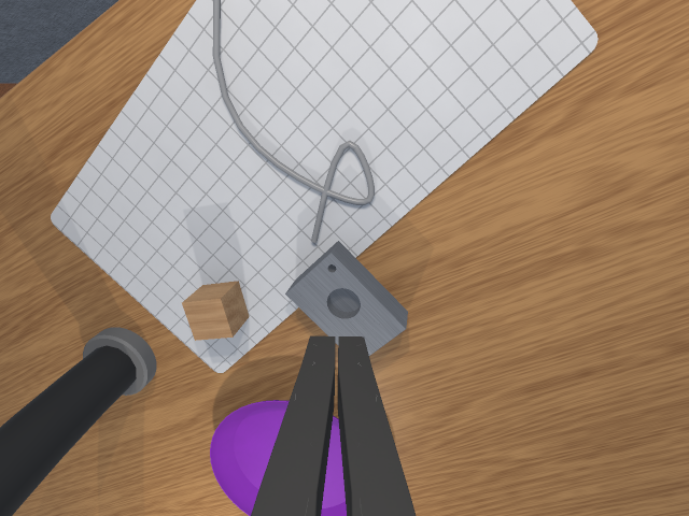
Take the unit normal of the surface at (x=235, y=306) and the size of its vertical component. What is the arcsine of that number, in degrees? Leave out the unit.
0
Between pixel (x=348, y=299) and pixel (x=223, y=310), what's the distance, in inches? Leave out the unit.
5.2
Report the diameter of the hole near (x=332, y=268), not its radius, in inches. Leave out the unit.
0.3
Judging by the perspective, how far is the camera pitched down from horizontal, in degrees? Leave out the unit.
67
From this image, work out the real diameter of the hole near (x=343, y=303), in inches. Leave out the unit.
1.3
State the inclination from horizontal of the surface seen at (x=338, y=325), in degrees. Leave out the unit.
0
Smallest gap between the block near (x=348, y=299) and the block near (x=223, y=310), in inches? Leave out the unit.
2.6
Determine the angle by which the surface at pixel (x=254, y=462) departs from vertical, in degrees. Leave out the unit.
90
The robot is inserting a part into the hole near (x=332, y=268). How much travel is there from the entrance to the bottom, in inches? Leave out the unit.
0.6
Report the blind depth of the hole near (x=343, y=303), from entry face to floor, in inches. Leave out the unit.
0.6
